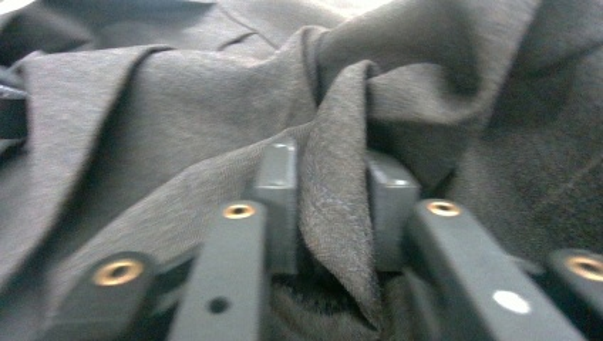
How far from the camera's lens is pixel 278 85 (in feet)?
0.433

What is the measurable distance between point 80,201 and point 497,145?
15.9cm

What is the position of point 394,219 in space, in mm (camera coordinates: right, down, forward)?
(23, 12, 77)

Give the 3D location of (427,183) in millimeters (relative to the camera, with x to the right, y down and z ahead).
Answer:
(41, 4, 100)

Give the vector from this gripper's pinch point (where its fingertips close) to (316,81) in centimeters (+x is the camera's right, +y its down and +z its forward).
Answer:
(-0.3, -4.3, 1.4)

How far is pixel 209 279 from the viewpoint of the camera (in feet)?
0.180

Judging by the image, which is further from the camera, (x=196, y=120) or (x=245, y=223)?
(x=196, y=120)

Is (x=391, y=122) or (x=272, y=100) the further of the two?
(x=272, y=100)

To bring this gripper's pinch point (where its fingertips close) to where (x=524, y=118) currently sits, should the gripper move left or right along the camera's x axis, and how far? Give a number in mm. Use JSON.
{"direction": "right", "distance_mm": 63}

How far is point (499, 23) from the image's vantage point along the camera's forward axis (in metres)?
0.082

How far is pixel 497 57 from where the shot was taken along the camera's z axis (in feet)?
0.277

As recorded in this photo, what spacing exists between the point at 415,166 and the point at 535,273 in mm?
45

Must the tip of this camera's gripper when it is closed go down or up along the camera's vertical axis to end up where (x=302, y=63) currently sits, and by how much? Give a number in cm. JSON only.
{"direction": "up", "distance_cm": 5.1}

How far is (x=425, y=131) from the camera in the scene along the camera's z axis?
0.092 metres

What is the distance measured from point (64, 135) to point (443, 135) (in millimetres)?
144

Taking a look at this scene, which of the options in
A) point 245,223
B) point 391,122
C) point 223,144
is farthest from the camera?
point 223,144

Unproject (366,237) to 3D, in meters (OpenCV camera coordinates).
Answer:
(0.016, 0.017, 0.077)

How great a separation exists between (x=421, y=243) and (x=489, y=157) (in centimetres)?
5.4

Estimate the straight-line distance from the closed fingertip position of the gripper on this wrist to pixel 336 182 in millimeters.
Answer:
29

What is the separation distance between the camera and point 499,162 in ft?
0.331

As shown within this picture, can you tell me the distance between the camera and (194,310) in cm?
4.9

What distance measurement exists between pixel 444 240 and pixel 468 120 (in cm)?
4.2

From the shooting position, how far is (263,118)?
0.131 m

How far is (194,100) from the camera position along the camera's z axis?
0.440ft

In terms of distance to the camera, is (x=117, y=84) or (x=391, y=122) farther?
(x=117, y=84)

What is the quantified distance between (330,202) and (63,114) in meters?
0.124

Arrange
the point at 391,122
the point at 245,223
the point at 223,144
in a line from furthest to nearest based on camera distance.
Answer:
the point at 223,144, the point at 391,122, the point at 245,223
